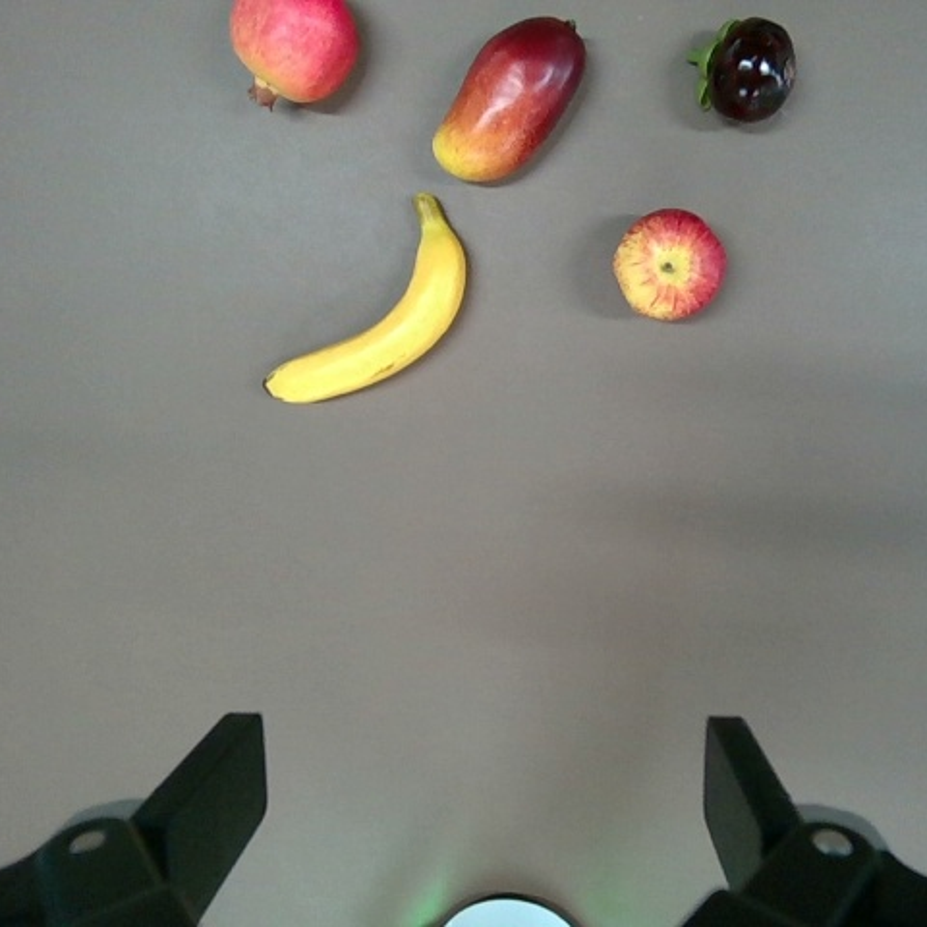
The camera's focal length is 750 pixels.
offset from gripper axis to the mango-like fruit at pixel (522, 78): right 0.1 in, up 11.3 in
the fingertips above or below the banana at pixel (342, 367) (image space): below
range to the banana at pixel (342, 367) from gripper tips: 17.0 in
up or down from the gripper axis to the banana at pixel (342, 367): up
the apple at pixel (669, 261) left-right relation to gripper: right
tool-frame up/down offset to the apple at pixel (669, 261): up 6.8 in
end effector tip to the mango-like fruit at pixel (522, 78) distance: 17.5 in
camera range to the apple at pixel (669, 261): 19.5 in
